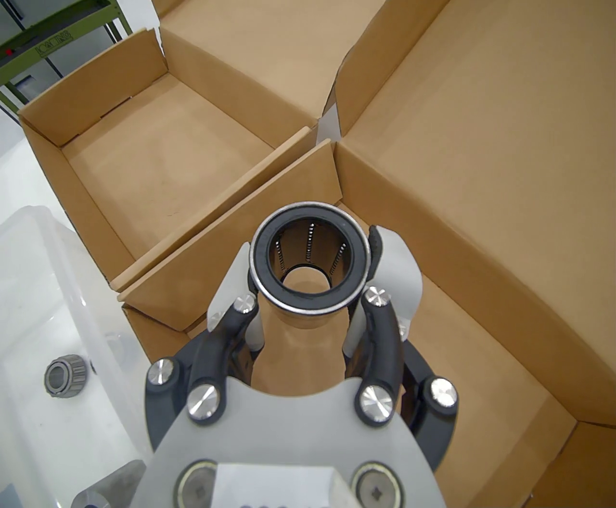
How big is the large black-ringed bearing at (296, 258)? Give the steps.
Real span: about 5.1 cm
Edges: (249, 258), (369, 258)
Span in pixels = 369 - 249 = 120 px
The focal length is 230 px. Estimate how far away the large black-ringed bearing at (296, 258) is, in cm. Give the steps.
Distance from the camera = focal length * real span / span in pixels = 230 * 5.1 / 120 = 9.8 cm
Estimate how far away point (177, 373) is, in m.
0.069
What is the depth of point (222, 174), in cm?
26.5
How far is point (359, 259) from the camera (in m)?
0.097
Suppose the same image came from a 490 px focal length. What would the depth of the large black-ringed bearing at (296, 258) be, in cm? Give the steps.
Distance from the camera = focal length * real span / span in pixels = 490 * 5.1 / 120 = 20.8 cm
